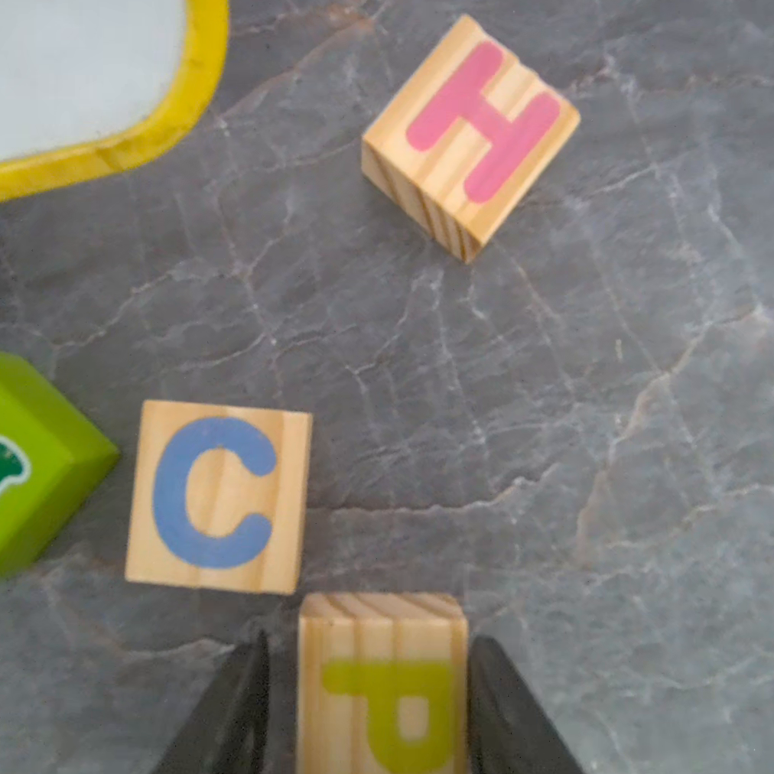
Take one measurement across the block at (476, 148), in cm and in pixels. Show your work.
Actual size ≈ 2.9 cm
Edge pixels: (403, 87), (526, 190)
Size in pixels = √((526 - 403)² + (190 - 87)²) = 160 px
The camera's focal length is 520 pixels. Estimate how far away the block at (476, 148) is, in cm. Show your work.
Distance = focal length × actual size / size in pixels = 520 × 2.9 / 160 = 9.4 cm
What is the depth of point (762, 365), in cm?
10.7
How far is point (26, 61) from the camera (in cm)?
7.5
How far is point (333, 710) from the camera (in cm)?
8.6
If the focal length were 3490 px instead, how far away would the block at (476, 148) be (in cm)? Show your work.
Distance = focal length × actual size / size in pixels = 3490 × 2.9 / 160 = 63.3 cm
